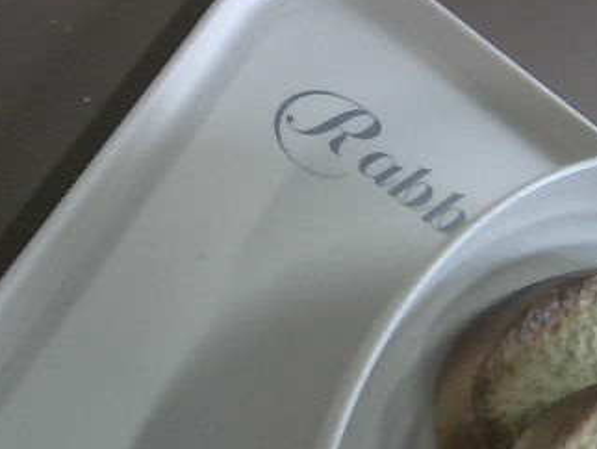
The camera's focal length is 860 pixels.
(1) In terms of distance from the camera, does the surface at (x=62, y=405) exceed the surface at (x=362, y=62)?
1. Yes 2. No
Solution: 2
